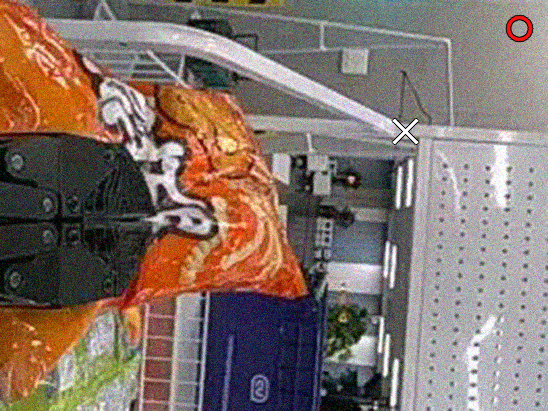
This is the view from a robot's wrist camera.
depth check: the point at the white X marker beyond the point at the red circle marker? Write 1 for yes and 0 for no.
0
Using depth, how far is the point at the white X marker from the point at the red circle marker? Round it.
Roughly 194 centimeters
